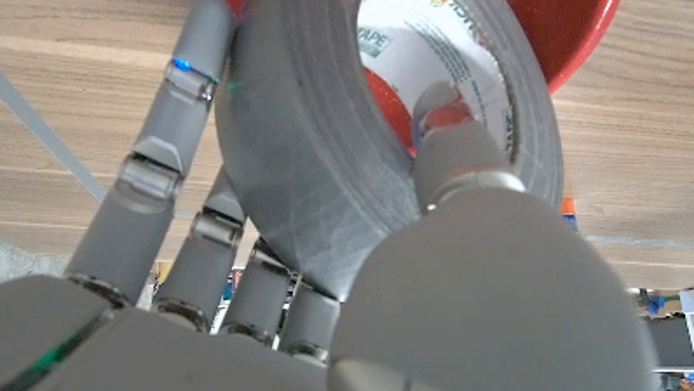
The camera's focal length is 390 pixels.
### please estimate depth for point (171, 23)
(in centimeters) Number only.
22.8

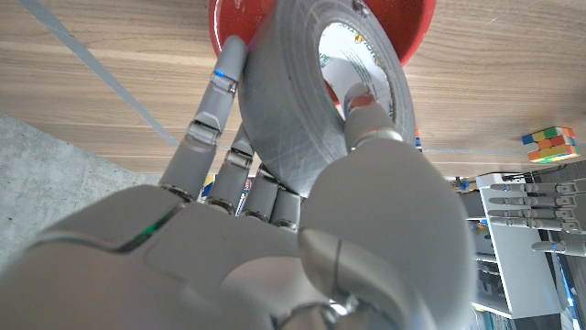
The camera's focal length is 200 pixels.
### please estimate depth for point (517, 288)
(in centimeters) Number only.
147.7

